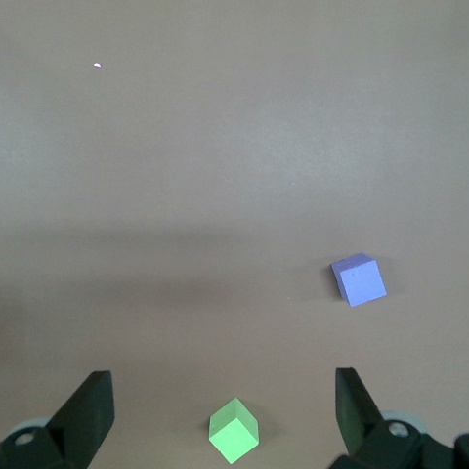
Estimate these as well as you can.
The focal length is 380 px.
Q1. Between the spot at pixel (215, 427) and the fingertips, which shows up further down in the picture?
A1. the spot at pixel (215, 427)

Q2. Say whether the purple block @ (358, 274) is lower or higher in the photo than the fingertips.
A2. higher

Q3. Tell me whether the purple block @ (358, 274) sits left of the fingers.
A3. nope

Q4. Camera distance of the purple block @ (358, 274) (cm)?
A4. 57.4 centimetres

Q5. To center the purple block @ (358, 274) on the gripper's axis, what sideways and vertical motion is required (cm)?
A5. 17.8 centimetres to the right, 4.5 centimetres down

